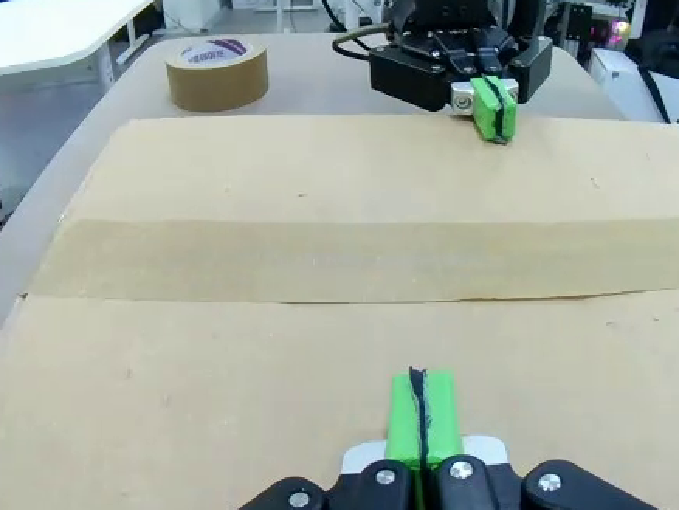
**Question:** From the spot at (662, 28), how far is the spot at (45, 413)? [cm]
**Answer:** 255.1 cm

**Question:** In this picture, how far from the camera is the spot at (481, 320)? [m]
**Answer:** Close to 0.195 m.

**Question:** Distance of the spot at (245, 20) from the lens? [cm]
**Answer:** The depth is 368.3 cm.

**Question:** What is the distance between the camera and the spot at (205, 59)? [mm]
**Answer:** Roughly 559 mm from the viewpoint.

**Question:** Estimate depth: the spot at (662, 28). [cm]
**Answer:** Roughly 198.3 cm.

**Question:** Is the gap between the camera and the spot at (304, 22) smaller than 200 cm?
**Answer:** No

